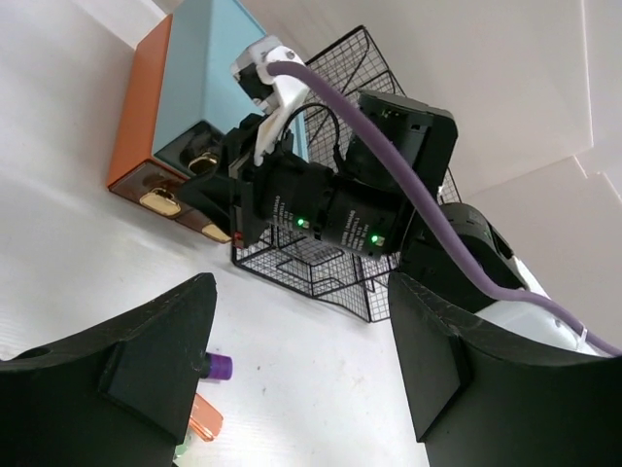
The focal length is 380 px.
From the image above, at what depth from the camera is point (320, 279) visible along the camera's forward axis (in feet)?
2.235

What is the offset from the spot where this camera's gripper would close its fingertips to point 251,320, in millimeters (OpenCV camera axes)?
(-75, 90, 345)

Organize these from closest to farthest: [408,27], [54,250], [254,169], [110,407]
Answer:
[110,407] < [254,169] < [54,250] < [408,27]

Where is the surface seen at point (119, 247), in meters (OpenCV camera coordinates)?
(-0.191, 0.009, 0.372)

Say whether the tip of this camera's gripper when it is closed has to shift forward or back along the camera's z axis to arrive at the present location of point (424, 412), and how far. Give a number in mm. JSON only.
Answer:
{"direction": "back", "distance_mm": 48}

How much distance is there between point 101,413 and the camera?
0.071 meters

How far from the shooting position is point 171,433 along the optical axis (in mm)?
104

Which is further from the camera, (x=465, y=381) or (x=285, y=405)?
(x=285, y=405)

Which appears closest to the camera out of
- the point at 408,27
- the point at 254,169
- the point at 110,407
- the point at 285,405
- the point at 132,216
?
the point at 110,407

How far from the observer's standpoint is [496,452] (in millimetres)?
67

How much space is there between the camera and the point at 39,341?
0.940ft

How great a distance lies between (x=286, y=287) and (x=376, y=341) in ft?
1.000

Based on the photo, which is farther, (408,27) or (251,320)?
(408,27)

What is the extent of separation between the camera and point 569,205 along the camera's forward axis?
35.20 inches

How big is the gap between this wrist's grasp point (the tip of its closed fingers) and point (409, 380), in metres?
0.056

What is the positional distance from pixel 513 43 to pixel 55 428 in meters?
0.825

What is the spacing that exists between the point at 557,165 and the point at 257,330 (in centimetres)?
87.2

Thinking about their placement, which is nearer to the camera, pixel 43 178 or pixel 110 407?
pixel 110 407

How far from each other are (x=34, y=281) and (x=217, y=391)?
0.683 ft

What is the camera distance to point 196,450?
36.4 centimetres

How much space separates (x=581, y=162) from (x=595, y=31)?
347mm

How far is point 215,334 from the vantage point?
436 mm

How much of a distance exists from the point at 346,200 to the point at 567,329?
0.612 feet

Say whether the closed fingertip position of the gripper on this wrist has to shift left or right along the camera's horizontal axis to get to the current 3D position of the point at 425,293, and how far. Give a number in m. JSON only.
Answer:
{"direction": "right", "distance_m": 0.040}

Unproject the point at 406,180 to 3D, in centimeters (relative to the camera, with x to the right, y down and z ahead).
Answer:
(4.7, -2.9, 19.1)

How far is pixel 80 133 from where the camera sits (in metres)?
0.378

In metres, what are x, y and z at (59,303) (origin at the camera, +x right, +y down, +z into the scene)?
(-0.208, 0.052, 0.308)
